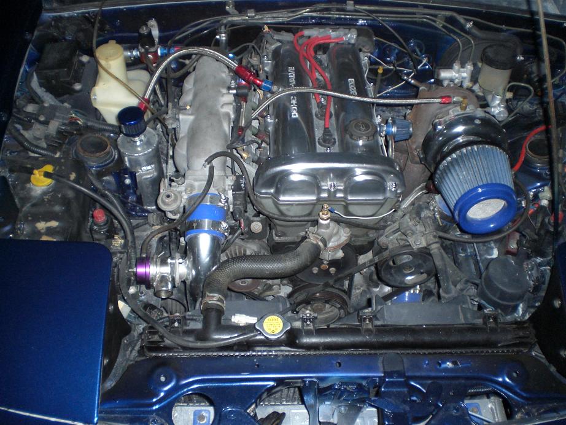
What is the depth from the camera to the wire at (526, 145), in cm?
141.5
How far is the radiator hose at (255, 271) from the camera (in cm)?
117.2
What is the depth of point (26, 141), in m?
1.358
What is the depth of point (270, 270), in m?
1.122
